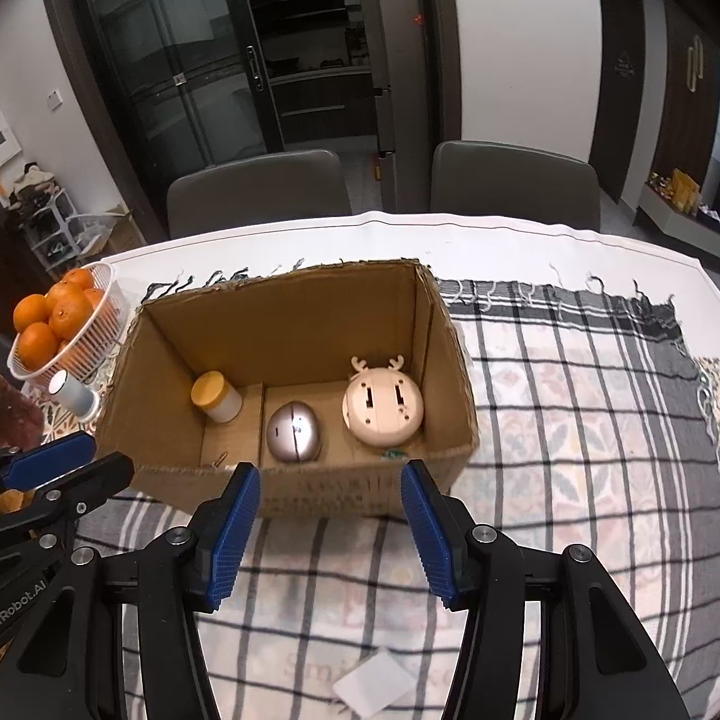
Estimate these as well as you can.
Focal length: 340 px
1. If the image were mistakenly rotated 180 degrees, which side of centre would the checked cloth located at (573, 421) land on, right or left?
left
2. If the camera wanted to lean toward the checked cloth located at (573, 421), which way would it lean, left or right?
right
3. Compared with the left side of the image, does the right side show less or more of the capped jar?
less
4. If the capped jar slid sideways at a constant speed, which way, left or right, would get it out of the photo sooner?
left
